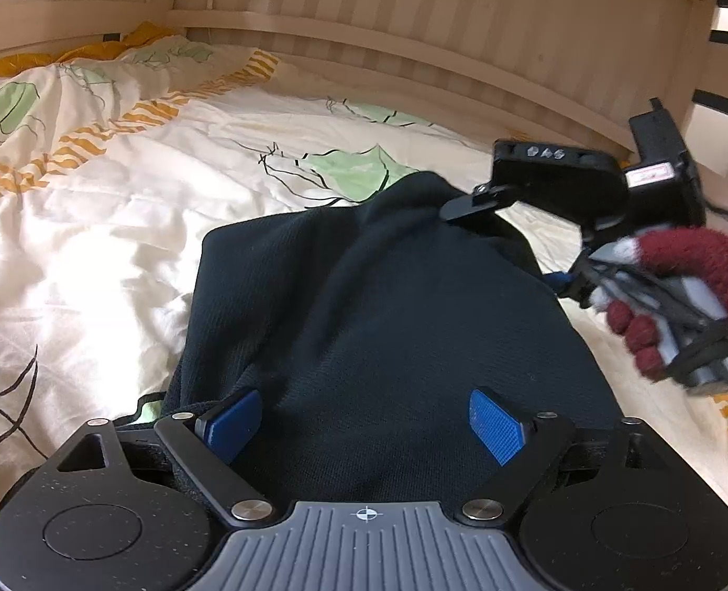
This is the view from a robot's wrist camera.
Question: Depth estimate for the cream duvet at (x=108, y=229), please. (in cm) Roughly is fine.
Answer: 26 centimeters or so.

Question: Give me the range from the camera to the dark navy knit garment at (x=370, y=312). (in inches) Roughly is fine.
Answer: The camera is 7 inches from the dark navy knit garment at (x=370, y=312).

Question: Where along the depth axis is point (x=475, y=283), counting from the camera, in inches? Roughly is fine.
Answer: Close to 8 inches.

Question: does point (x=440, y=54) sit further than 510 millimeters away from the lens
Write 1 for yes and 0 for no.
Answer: 1

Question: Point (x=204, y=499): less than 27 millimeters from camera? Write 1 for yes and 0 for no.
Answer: 0

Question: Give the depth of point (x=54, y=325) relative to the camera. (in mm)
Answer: Looks like 165 millimeters.

